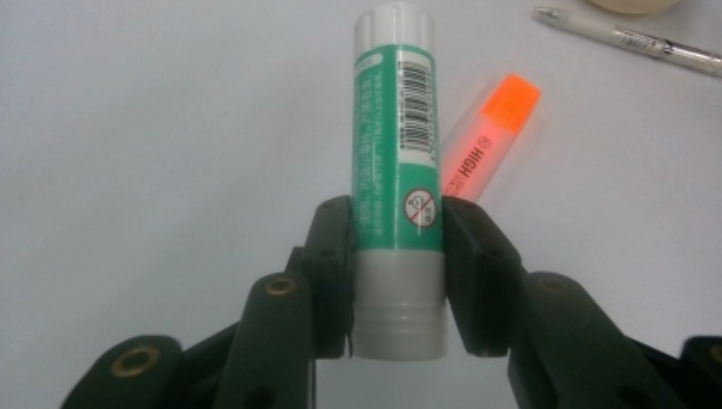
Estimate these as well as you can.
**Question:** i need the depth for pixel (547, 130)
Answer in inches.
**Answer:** 8.7 inches

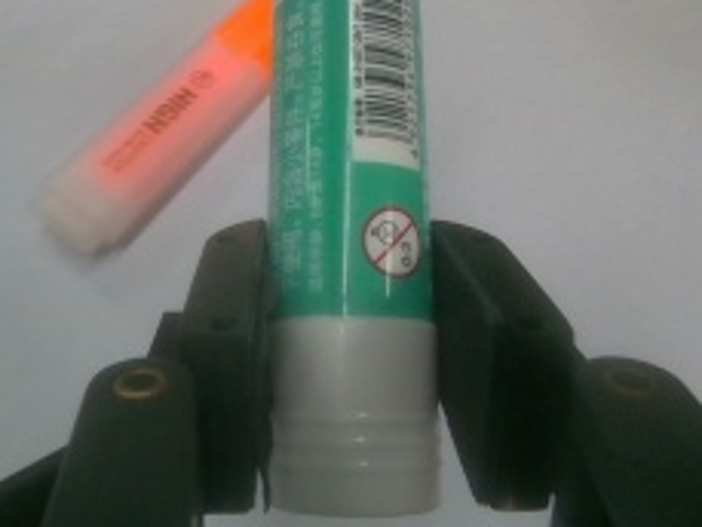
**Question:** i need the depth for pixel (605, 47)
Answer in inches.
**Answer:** 10.4 inches

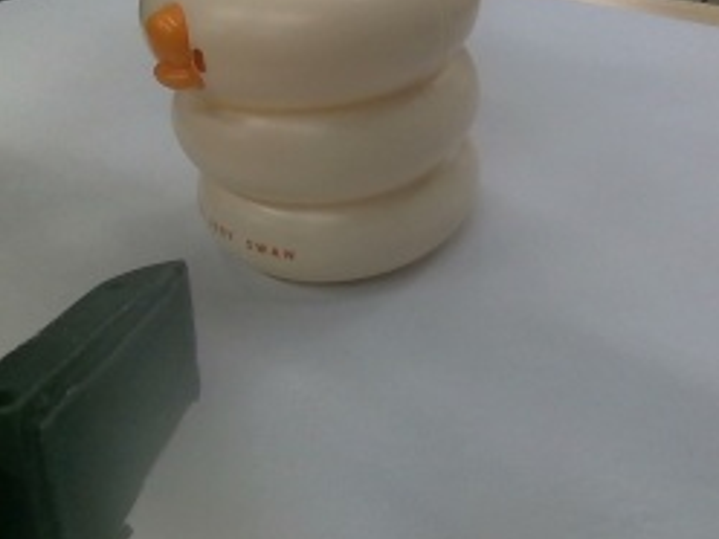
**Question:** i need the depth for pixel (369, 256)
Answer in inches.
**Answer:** 8.0 inches

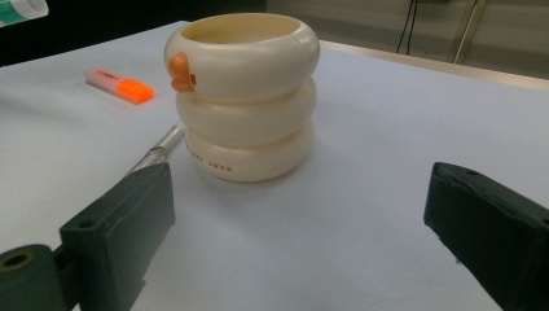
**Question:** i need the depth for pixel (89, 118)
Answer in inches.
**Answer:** 11.5 inches

